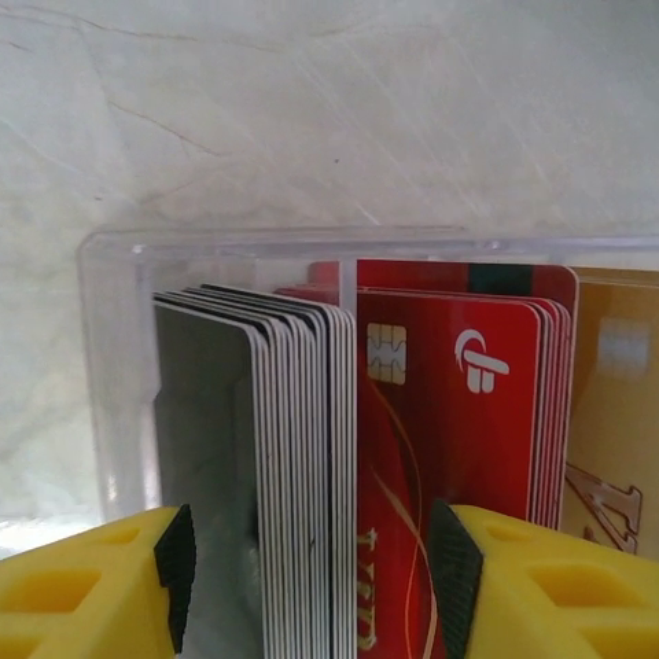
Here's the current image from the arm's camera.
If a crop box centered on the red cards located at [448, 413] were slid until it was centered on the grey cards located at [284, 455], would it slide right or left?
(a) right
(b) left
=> (b) left
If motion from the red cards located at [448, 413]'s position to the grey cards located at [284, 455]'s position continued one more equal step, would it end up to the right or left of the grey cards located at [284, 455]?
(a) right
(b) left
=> (b) left
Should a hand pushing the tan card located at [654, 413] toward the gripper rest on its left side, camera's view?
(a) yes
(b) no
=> (b) no
